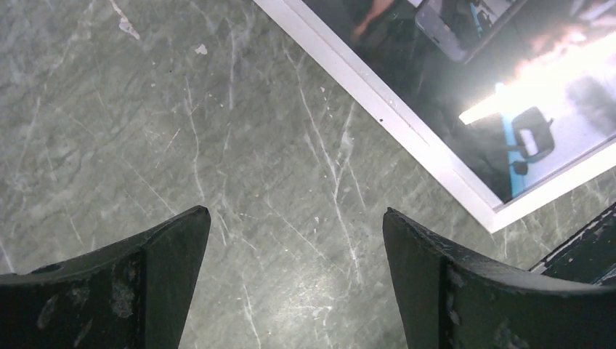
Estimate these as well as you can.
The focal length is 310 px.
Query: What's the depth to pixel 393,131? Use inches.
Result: 13.9 inches.
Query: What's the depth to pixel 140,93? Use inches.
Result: 13.1 inches.
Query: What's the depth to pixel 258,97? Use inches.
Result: 13.4 inches.
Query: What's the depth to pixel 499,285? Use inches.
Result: 2.4 inches.
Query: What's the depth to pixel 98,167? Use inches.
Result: 13.1 inches.
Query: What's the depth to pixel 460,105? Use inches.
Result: 13.8 inches.
